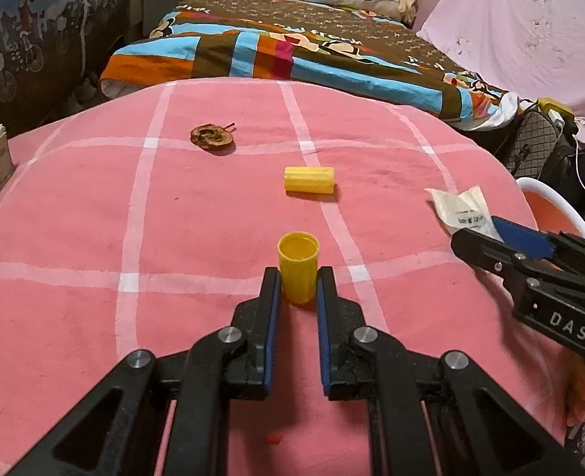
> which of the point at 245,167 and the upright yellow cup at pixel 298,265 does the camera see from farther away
point at 245,167
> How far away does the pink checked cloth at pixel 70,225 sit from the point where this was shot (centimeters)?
12.4
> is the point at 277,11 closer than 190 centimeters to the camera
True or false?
True
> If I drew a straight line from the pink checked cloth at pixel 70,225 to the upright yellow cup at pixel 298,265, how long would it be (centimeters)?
12.0
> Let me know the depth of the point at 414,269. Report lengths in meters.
0.147
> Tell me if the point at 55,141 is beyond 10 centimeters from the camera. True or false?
True
